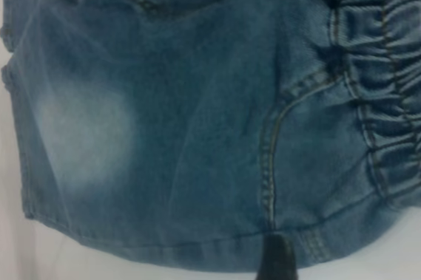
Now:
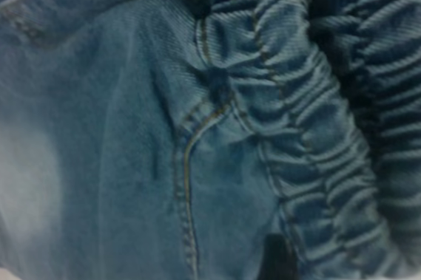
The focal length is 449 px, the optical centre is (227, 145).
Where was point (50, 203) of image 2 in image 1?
[117, 155]
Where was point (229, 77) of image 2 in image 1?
[348, 54]
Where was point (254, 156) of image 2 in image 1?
[354, 116]
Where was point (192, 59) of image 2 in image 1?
[318, 38]
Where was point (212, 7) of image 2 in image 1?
[342, 1]
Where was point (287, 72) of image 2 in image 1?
[404, 52]
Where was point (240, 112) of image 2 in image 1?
[351, 81]
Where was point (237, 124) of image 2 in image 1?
[345, 90]
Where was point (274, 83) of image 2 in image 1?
[390, 60]
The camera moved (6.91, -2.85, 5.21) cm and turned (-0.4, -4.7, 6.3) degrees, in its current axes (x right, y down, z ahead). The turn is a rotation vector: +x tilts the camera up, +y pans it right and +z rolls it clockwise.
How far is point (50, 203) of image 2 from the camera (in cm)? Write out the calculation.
Same point in image 1: (117, 155)
Lens distortion: small
Without the rotation = (117, 155) rotated by (0.4, 4.7, -6.3) degrees = (157, 162)
Shift in x = 157 - 50 = 107 px
Pixels from centre = 157 - 227 = -70 px
Depth = (focal length × move right - pixels from centre × move ahead) / shift = (449 × 6.91 - (-70) × 5.21) / 107 = (3102.59 - (-364.7)) / 107 = 3467.29 / 107 = 32.4 cm
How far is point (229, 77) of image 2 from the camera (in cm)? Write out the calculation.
Same point in image 1: (348, 54)
Lens distortion: small
Without the rotation = (348, 54) rotated by (0.4, 4.7, -6.3) degrees = (377, 33)
Shift in x = 377 - 229 = 148 px
Pixels from centre = 377 - 227 = 150 px
Depth = (focal length × move right - pixels from centre × move ahead) / shift = (449 × 6.91 - 150 × 5.21) / 148 = (3102.59 - 781.5) / 148 = 2321.09 / 148 = 15.7 cm
